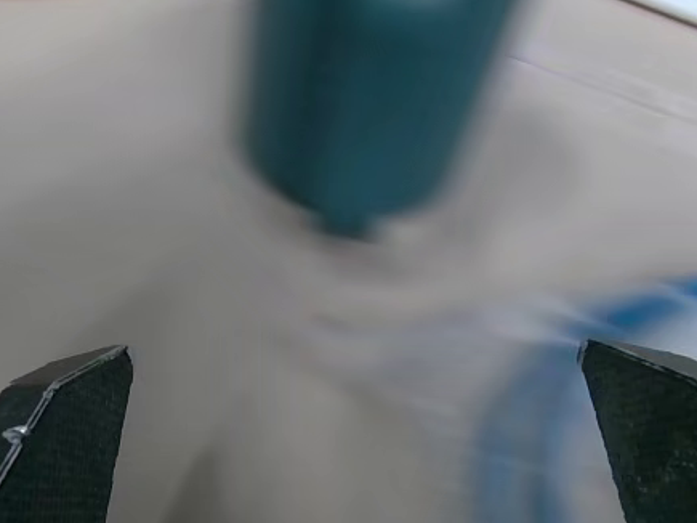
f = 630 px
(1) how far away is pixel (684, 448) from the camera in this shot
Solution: 0.08 m
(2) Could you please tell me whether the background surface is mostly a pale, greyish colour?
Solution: Yes, the background surface is mostly a pale, greyish colour.
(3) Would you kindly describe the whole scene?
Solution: Two dark gripper fingers reach in from the lower left and lower right corners, over a pale greyish surface. A blurry teal object with a rounded lower end extends down from the top of the view, and a hazy blue curved shape appears at the lower right. Most of the scene beyond the gripper is out of focus.
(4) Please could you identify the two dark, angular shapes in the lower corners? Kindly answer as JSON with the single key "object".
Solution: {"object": "gripper fingers"}
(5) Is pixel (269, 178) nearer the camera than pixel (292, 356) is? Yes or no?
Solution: no
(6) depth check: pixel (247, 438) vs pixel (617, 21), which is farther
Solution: pixel (617, 21)
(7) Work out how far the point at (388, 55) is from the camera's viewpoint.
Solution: 0.15 m
